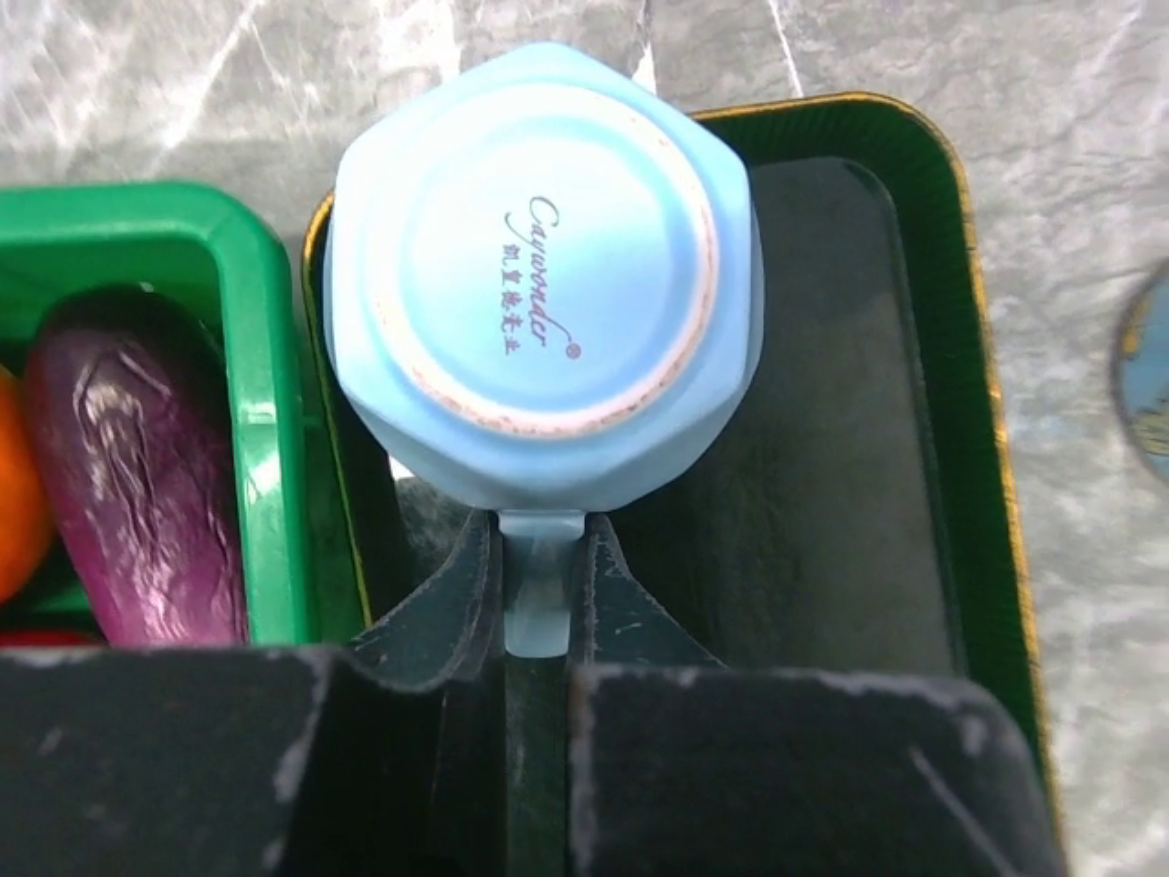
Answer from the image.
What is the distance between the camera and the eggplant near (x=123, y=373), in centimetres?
15.8

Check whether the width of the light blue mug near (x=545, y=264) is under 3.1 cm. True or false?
False.

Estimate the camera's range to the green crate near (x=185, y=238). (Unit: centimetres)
14.4

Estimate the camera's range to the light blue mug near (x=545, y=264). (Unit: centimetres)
10.4

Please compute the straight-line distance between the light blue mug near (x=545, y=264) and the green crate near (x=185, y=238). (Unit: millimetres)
87

